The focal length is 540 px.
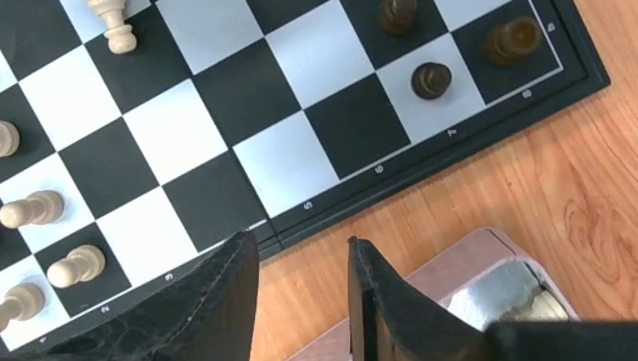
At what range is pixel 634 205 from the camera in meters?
0.251

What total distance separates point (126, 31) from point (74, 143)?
0.185 feet

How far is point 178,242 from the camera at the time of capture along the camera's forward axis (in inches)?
9.65

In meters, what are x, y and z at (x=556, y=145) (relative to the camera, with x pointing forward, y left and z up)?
(0.250, -0.111, 0.016)

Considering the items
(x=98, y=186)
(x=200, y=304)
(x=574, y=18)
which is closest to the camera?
(x=200, y=304)

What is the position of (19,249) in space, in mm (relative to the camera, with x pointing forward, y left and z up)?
(251, 140, -32)

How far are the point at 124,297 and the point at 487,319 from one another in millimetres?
172

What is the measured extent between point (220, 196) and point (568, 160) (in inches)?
6.39

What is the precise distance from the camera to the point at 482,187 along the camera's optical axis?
0.835 feet

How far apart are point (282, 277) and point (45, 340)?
116 mm

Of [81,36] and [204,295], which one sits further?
[81,36]

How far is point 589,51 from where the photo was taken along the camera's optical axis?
223 millimetres

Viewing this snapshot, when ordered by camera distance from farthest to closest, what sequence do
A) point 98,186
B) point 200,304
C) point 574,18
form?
point 98,186 > point 574,18 > point 200,304

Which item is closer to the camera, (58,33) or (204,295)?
(204,295)

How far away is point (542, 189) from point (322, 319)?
12.3 centimetres

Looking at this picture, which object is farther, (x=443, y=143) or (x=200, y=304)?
(x=443, y=143)

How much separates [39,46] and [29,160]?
0.051 meters

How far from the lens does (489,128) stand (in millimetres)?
229

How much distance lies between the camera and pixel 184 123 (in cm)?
23.8

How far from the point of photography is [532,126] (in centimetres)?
25.0

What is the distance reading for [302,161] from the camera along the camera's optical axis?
0.779 ft

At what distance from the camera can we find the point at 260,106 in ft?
0.773

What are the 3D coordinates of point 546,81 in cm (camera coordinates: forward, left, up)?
(22.7, -9.7, 4.2)
